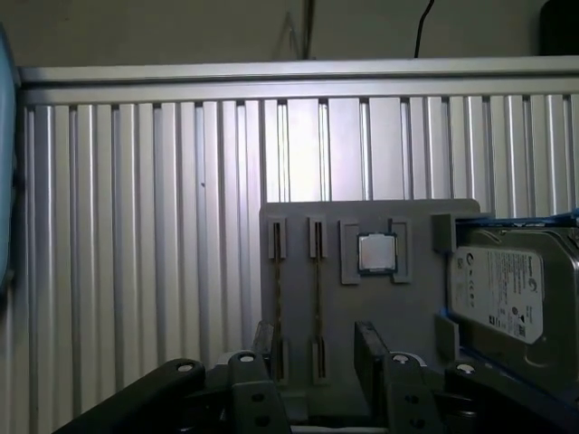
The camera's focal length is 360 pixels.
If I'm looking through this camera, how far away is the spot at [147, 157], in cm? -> 33.8 cm
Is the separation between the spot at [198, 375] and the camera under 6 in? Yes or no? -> Yes
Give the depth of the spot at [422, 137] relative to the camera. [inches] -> 13.4 in
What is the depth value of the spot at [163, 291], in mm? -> 335 mm
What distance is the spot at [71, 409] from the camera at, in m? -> 0.331 m
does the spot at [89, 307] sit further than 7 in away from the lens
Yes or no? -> Yes
